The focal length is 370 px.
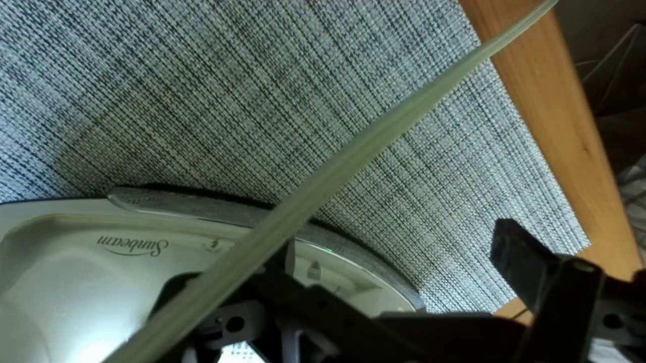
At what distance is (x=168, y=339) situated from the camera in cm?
8.5

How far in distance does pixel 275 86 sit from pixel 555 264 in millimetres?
152

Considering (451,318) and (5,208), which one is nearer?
(451,318)

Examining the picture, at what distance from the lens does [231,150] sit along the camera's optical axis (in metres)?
0.210

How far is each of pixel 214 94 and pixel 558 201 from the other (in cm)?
23.8

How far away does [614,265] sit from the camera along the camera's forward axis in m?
0.291

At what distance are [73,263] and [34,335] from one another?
1.21 inches

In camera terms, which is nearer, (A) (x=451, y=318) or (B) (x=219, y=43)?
(A) (x=451, y=318)

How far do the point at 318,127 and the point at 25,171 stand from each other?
0.518 ft

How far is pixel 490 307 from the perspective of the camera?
0.921ft

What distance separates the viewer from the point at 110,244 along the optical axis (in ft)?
0.570

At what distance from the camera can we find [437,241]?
254 millimetres

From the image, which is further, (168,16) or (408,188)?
(408,188)

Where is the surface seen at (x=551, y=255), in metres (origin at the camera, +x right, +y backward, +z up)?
(0.079, -0.129, -0.025)

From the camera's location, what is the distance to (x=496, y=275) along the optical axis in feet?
0.891

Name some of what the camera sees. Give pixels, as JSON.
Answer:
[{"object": "pale cord", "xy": [353, 152]}]

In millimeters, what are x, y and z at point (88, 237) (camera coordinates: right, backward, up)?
(-110, -173, -25)

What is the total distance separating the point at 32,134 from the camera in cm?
19.1
